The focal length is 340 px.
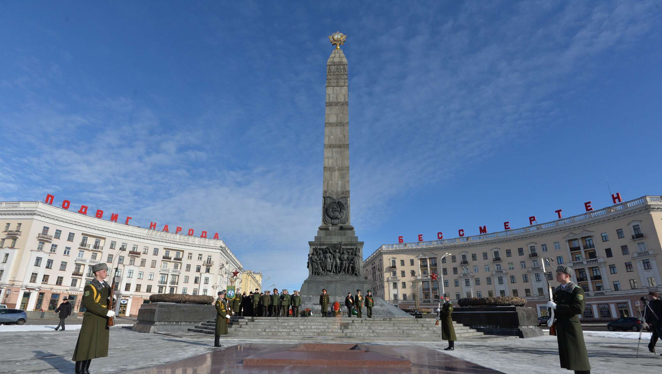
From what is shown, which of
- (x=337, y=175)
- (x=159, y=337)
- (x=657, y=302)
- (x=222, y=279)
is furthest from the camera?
(x=222, y=279)

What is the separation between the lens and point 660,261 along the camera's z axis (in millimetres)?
38906

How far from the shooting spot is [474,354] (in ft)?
26.9

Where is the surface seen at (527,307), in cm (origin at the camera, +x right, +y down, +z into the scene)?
(884, 545, 1549)

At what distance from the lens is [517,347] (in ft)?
33.9

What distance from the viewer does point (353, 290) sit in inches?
715

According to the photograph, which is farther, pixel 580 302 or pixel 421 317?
pixel 421 317

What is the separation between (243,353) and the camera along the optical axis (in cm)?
734

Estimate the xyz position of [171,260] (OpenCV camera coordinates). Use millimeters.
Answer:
(-26203, 12013, 56375)

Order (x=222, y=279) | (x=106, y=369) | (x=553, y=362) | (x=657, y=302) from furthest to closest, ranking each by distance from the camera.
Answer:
(x=222, y=279), (x=657, y=302), (x=553, y=362), (x=106, y=369)

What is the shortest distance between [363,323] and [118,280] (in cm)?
5086

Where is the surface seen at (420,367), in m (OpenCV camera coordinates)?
(1.52, 3.07, 5.83)

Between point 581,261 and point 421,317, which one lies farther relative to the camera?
point 581,261

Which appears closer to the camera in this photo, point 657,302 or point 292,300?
point 657,302

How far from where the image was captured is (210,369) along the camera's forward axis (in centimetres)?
541

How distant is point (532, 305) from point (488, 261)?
8.48m

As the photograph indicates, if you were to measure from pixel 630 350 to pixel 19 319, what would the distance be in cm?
2911

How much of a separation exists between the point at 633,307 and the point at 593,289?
513 centimetres

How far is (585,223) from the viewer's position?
46.1m

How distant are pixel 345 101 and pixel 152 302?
16660 millimetres

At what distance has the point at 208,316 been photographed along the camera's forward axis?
15828mm

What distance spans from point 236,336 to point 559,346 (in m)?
10.2

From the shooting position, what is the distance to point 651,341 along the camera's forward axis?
8734 millimetres
